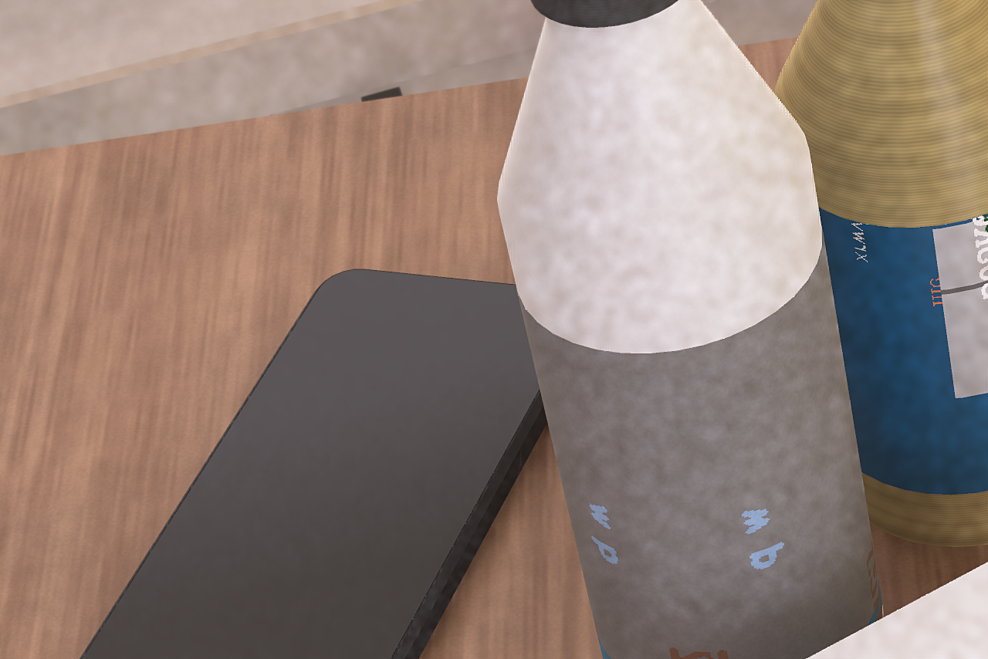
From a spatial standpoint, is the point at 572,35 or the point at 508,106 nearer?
the point at 572,35

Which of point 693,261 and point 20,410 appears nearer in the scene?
point 693,261

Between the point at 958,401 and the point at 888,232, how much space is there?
4.5 cm

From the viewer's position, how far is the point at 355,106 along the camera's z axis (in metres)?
0.888

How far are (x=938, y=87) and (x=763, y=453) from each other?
0.081 m

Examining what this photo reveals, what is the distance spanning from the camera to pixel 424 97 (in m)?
0.885

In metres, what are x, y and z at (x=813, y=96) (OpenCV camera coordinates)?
(0.062, -0.045, 0.667)

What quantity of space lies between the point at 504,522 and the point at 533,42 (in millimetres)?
1314

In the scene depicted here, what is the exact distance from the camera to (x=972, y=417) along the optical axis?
0.696 metres

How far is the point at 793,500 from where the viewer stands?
64.0 cm

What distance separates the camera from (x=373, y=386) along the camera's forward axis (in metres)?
0.783

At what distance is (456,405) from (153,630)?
0.292 feet

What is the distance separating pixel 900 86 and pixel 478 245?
0.196m

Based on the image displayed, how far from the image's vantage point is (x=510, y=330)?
0.790 m

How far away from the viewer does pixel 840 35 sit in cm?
66.0

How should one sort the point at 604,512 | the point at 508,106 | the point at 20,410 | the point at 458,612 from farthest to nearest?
the point at 508,106 > the point at 20,410 > the point at 458,612 > the point at 604,512

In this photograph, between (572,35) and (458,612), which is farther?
(458,612)

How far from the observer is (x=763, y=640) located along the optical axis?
2.155ft

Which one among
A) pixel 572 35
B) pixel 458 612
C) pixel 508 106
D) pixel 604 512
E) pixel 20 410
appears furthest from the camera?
pixel 508 106

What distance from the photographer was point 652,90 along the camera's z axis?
592 mm

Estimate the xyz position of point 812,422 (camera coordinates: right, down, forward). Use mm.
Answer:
(59, 17, 635)

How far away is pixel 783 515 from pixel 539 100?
95mm

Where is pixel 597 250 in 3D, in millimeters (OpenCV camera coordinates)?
(18, -14, 602)
